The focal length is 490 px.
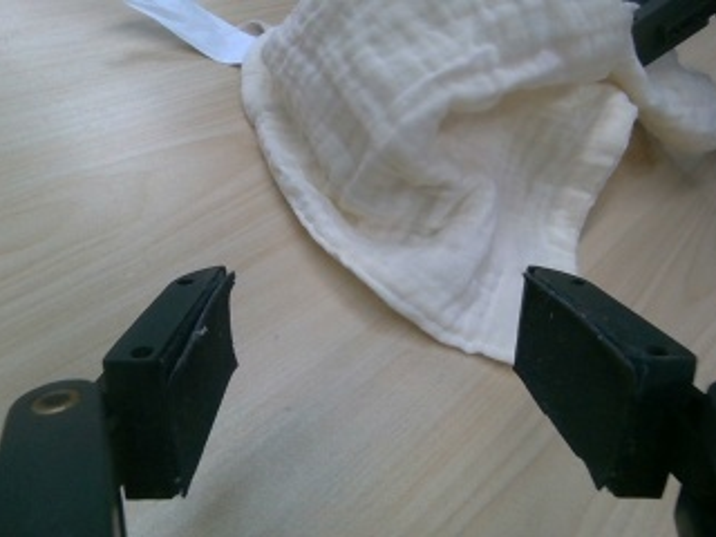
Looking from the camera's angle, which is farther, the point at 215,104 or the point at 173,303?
the point at 215,104

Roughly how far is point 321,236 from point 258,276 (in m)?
0.031

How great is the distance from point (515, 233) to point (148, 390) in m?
0.175

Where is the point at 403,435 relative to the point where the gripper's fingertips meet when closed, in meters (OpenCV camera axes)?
(0.010, 0.043, 0.033)

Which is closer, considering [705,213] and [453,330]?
[453,330]

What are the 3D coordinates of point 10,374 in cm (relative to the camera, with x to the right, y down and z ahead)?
(-10.0, 3.1, 13.2)

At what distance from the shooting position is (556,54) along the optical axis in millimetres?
186

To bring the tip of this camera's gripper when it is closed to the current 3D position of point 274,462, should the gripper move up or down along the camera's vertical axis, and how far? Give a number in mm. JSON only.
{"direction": "down", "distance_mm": 47}

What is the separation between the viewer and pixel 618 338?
74 millimetres

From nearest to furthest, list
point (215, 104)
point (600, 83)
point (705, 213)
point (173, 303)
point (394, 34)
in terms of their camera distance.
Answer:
point (173, 303)
point (394, 34)
point (600, 83)
point (215, 104)
point (705, 213)

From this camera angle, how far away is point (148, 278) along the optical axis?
16.2 centimetres

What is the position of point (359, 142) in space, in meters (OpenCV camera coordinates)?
(0.000, -0.049, 0.189)

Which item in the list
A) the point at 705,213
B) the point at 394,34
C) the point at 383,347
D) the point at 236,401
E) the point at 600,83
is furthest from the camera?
the point at 705,213

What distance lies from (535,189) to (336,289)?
0.102 m

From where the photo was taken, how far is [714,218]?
25.6 cm

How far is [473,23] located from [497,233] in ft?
0.264

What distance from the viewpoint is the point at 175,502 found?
121mm

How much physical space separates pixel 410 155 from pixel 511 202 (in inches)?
2.21

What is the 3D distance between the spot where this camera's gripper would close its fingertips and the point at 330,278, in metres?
0.068

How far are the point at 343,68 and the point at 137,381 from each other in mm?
160

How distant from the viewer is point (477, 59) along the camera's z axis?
0.585ft

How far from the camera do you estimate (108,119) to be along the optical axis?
0.687 feet

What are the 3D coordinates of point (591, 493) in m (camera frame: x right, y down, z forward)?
(0.069, 0.067, 0.147)

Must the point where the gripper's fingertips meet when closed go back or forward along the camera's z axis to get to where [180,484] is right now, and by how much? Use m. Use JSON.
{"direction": "back", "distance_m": 0.043}

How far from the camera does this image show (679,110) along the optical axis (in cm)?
23.7

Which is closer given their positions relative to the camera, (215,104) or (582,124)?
(582,124)

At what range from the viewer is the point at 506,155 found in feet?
0.677
